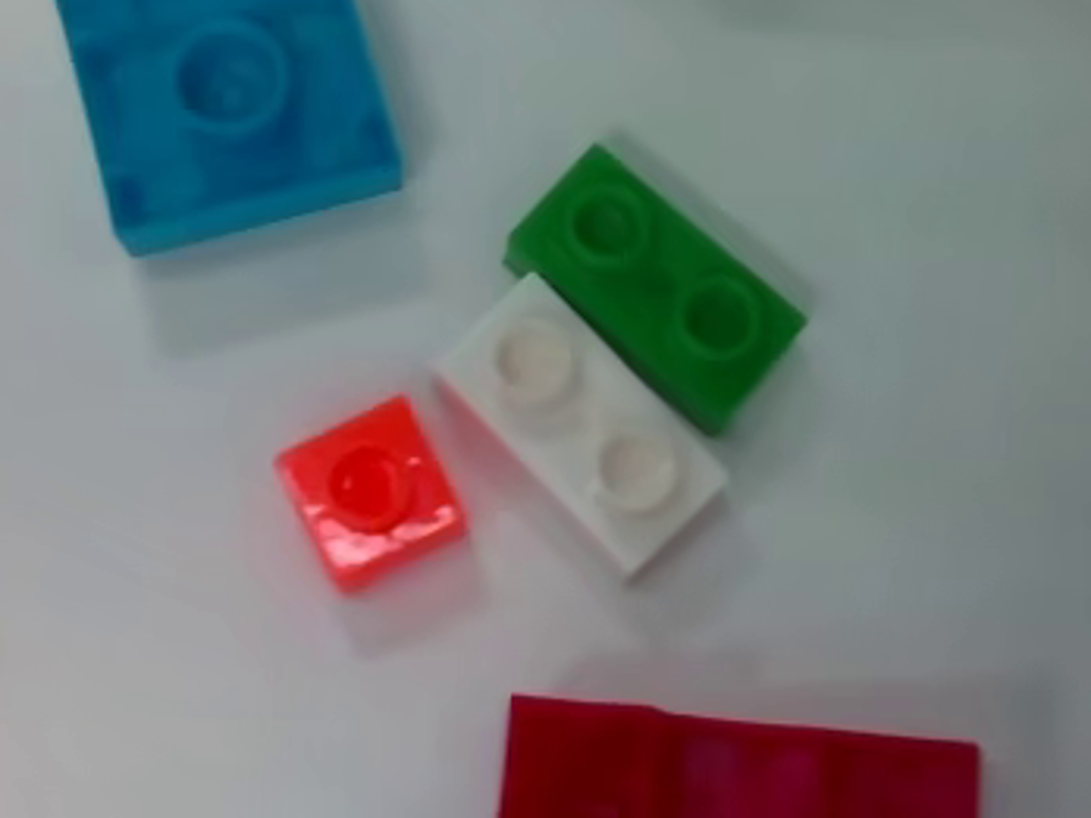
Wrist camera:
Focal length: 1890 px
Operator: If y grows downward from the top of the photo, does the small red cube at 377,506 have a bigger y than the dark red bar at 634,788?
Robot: no
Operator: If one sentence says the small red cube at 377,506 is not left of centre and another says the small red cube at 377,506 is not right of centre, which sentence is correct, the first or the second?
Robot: the second
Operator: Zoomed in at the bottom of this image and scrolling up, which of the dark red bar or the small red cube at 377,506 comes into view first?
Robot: the dark red bar
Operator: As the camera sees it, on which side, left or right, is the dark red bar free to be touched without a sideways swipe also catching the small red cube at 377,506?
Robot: right
